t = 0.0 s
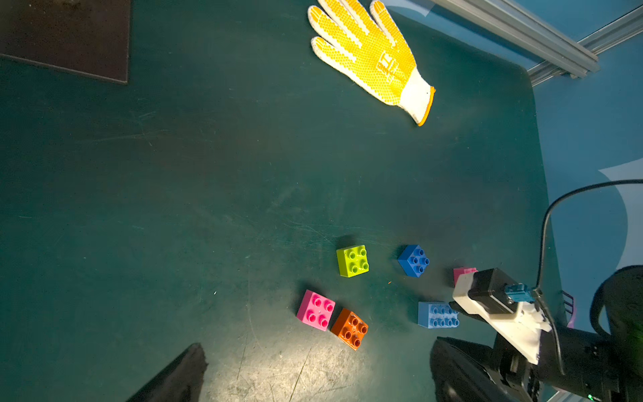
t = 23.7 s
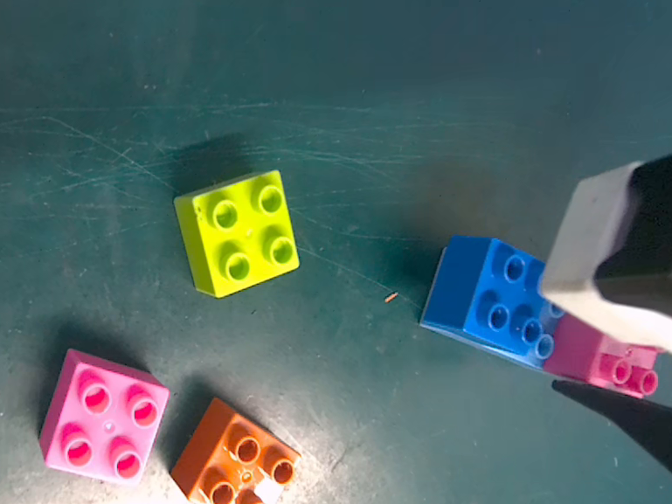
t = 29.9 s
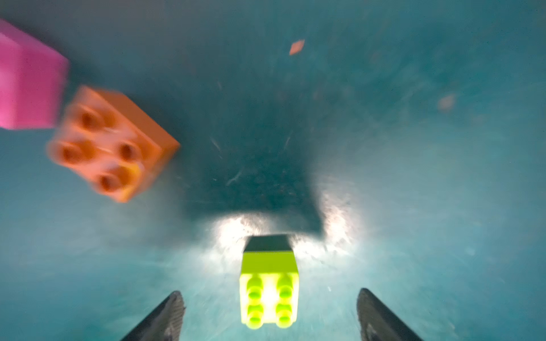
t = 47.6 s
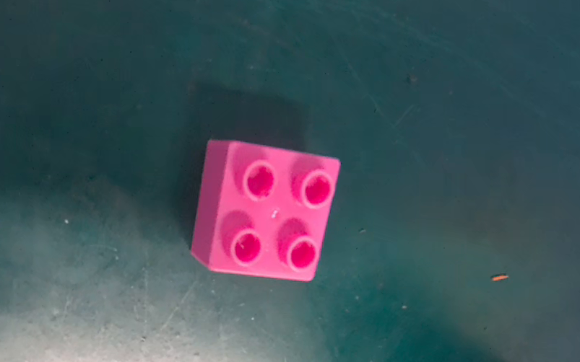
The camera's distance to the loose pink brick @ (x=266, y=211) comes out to 13.1 centimetres.
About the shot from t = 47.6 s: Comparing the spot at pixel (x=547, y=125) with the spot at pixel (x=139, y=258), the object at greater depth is the spot at pixel (x=547, y=125).
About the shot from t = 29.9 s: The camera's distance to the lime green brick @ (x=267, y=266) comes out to 10.6 centimetres.
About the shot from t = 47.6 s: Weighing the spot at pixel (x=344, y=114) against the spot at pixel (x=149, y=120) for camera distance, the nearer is the spot at pixel (x=149, y=120).
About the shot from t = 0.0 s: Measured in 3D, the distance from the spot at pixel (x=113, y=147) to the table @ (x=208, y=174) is 7.6 centimetres.
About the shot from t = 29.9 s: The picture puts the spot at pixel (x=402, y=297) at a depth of 13.6 centimetres.
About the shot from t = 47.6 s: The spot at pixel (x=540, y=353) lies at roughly 21.0 centimetres from the camera.
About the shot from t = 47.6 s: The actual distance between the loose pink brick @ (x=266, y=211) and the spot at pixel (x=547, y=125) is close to 10.5 centimetres.
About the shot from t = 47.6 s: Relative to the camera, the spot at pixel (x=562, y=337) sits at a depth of 21.3 centimetres.
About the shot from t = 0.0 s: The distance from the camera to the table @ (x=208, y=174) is 22.6 centimetres.
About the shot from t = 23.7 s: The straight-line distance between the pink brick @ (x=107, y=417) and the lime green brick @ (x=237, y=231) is 6.7 centimetres.
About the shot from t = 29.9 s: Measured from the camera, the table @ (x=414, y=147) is 10.2 centimetres away.
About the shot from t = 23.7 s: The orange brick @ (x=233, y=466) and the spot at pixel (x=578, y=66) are 20.9 centimetres apart.
